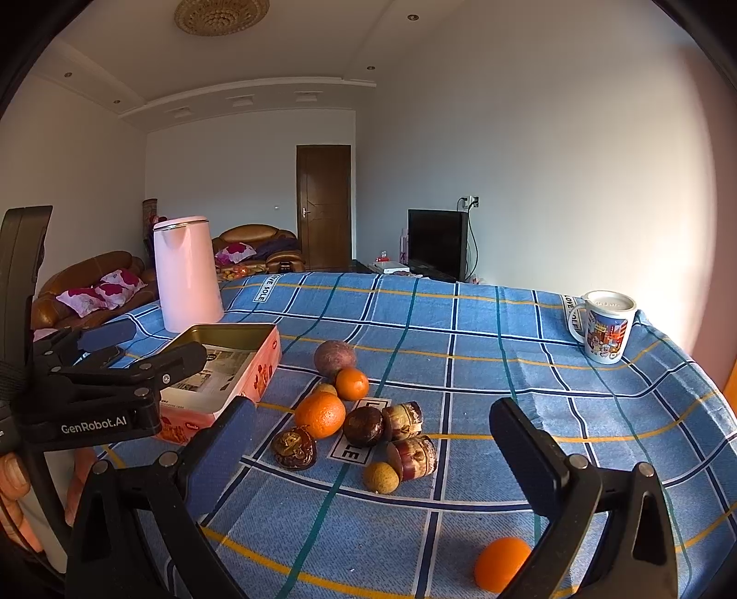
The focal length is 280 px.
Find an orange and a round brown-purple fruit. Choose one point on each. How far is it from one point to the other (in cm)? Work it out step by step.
Orange: pixel (321, 413), depth ≈ 22.9 cm
Round brown-purple fruit: pixel (334, 356), depth ≈ 31.8 cm
Offset across the image ≈ 3.7 cm
Depth offset = 31.8 - 22.9 = 8.9 cm
Total distance = sqrt(offset across the image^2 + depth offset^2) = sqrt(3.7^2 + 8.9^2) = 9.6 cm
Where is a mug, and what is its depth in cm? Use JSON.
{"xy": [610, 310], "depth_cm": 30.4}
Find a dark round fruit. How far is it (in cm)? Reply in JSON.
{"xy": [362, 427], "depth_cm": 23.2}
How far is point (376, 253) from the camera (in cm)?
369.7
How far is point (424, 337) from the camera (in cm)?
43.9
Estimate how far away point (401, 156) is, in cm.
256.7
